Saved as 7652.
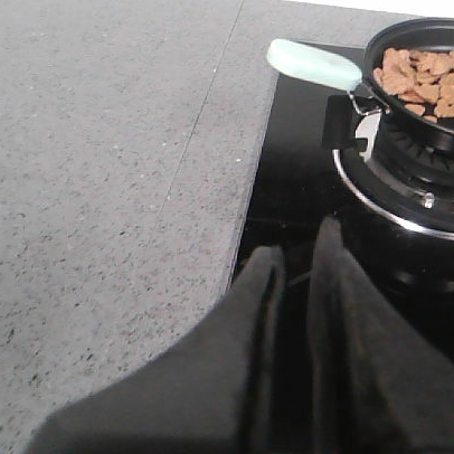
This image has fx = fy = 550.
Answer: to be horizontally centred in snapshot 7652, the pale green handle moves left.
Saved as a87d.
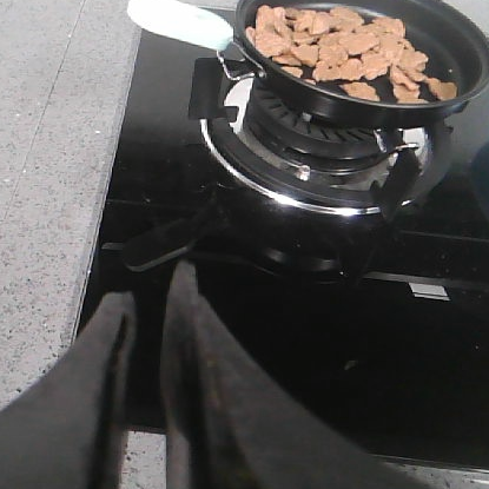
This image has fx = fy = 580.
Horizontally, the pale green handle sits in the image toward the left.
